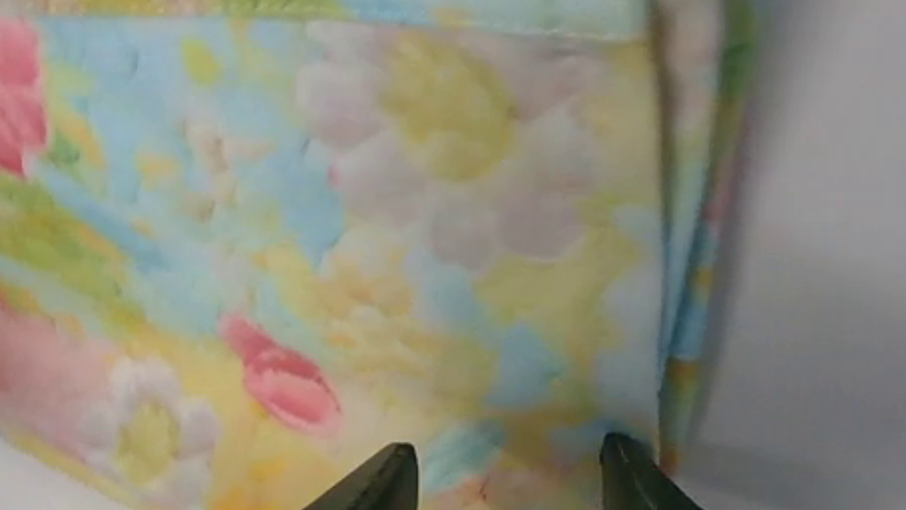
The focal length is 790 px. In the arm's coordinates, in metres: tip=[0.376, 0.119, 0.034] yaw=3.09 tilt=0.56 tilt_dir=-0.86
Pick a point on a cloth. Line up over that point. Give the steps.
Cloth: pixel (297, 172)
Going straight down, the gripper lands at: (533, 429)
Offset right in the picture ≈ -0.047 m
Offset up in the picture ≈ 0.048 m
Picture right, in the arm's axes = (cos(yaw), sin(yaw)) = (cos(3.09), sin(3.09)) = (-0.999, 0.052)
Picture up, in the arm's axes = (-sin(yaw), cos(yaw)) = (-0.052, -0.999)
Move = offset right * picture right + offset up * picture up = -0.047 * (-0.999, 0.052) + 0.048 * (-0.052, -0.999) = (0.044, -0.050) m
Goal = tip + move = (0.376, 0.119) + (0.044, -0.050) = (0.420, 0.069) m
Length of the move = sqrt(0.044^2 + (-0.050)^2) = 0.067 m
Lined up before moving (within 0.02 m)? 0.067 >= 0.02, so no
